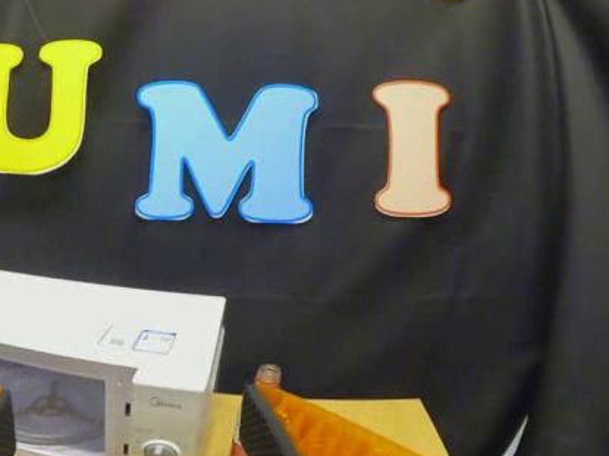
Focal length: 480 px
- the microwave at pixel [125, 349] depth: 50 centimeters.
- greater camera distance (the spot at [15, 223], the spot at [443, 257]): The spot at [443, 257].
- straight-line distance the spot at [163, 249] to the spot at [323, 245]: 32 centimeters.
